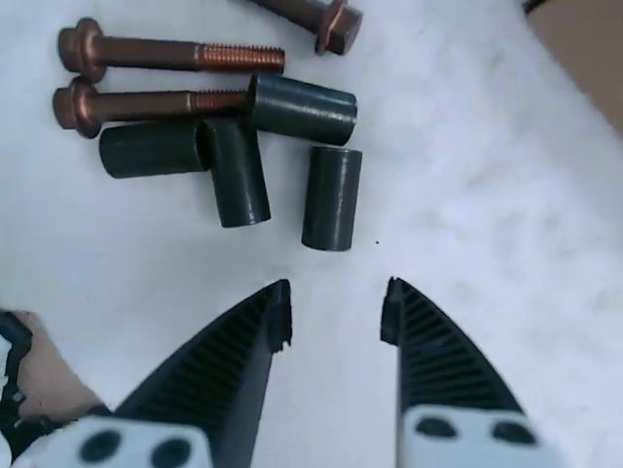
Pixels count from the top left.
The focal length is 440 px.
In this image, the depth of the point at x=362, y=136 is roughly 16.7 cm.
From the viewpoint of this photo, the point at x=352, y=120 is 15.2 cm away.
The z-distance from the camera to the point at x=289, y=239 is 17.4 cm.
